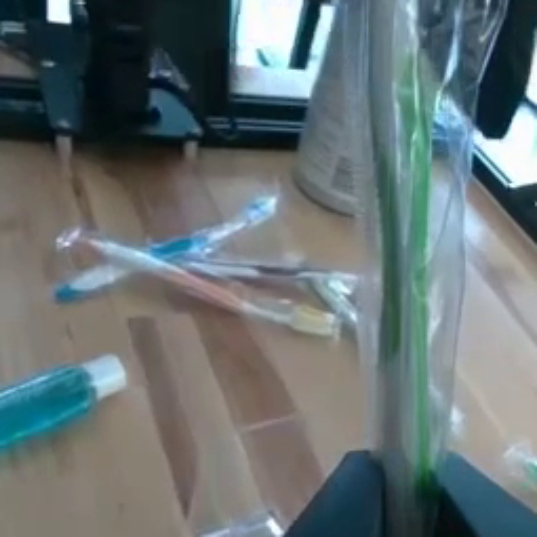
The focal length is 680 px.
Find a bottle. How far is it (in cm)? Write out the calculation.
Location: (32, 405)
Edge pixels: (30, 377), (50, 430)
Size in pixels = √((50 - 30)² + (430 - 377)²) = 57 px
True size ≈ 3.2 cm
Distance from the camera = focal length · true size / size in pixels = 680 · 3.2 / 57 = 38.2 cm
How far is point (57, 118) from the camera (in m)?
0.552
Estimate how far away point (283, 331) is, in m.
0.486
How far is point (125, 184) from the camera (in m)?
0.559
